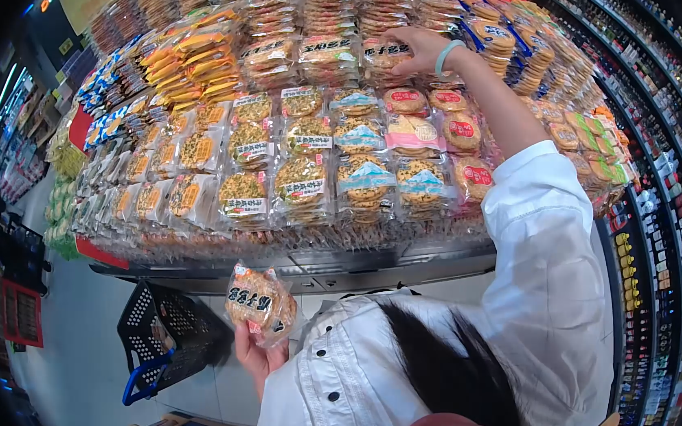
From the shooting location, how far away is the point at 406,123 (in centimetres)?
38.0

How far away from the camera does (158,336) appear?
100.9cm

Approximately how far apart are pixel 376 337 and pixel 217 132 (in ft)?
1.306

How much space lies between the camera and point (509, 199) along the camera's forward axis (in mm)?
247

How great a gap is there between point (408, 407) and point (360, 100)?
0.425m

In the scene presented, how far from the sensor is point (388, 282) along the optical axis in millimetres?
1448

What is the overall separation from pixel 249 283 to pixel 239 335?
7.8 cm

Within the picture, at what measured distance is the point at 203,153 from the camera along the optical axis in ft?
1.209

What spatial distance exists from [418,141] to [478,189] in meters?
0.119

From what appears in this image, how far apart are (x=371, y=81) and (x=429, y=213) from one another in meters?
0.261

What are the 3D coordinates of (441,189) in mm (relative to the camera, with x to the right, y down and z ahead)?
(145, -35, 345)

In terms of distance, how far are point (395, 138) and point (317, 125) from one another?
124 mm

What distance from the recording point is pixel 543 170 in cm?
20.8

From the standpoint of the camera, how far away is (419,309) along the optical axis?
24.1 cm

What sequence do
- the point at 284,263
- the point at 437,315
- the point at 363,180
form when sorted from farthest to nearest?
1. the point at 284,263
2. the point at 363,180
3. the point at 437,315

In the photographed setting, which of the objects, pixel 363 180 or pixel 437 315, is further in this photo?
pixel 363 180

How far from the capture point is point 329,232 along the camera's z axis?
1.486 feet

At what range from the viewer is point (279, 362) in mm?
320

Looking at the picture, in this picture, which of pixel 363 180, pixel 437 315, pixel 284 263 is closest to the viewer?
pixel 437 315

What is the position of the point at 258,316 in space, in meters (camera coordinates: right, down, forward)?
(-0.113, 0.137, 0.305)

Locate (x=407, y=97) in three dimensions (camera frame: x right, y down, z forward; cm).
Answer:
(11.4, -20.4, 40.0)

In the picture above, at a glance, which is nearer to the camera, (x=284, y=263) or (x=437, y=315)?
(x=437, y=315)
